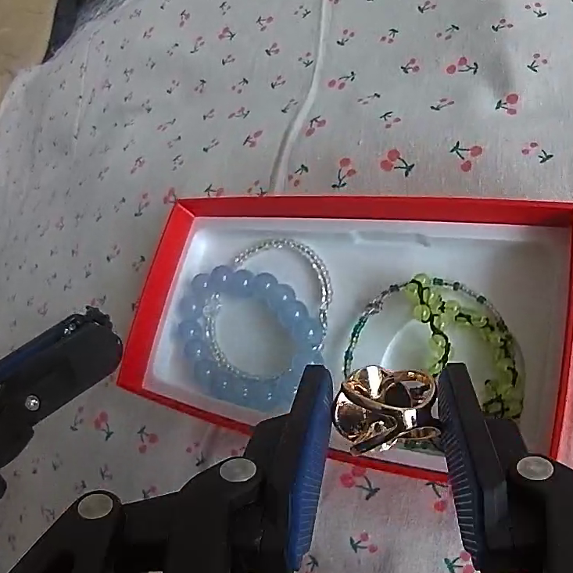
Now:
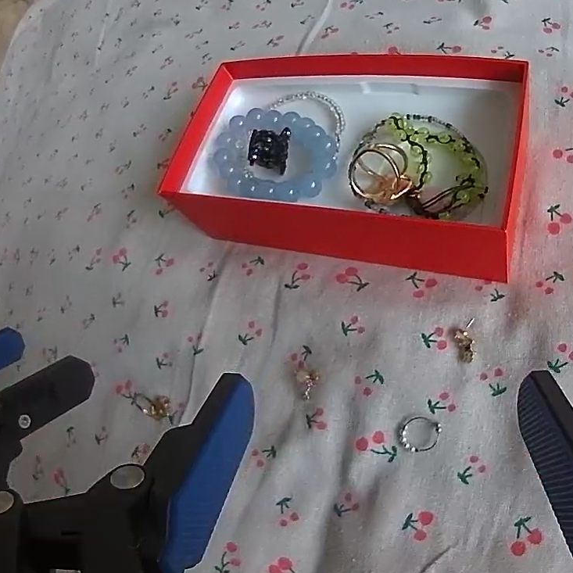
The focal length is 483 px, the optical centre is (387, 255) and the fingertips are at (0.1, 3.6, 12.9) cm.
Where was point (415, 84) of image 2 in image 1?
[421, 233]
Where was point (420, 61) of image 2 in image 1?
[425, 201]
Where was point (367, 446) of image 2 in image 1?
out of view
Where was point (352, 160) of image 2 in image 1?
[343, 358]
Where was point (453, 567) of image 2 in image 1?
out of view
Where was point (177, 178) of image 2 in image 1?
[138, 362]
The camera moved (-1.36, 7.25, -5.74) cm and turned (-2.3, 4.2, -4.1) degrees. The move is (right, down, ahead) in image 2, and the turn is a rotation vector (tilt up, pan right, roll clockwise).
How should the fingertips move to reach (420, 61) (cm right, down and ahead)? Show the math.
Match in image 1: (425, 201)
Lens distortion: too large to triangulate
Estimated depth ≈ 22.6 cm
Right of the camera ≈ 1.6 cm
Down from the camera ≈ -9.6 cm
From the fingertips = (right, down, depth) - fingertips = (1.6, -9.6, 22.6) - (0.1, 3.6, 12.9) = (1.5, -13.2, 9.7) cm
Between the fingers? no
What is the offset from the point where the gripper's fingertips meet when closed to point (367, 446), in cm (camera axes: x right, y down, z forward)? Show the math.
Match in image 1: out of view, so can't triangulate
Estimated depth ≈ 20.2 cm
Right of the camera ≈ -0.9 cm
Down from the camera ≈ 8.5 cm
From the fingertips = (right, down, depth) - fingertips = (-0.9, 8.5, 20.2) - (0.1, 3.6, 12.9) = (-1.0, 4.9, 7.3) cm
Between the fingers? no
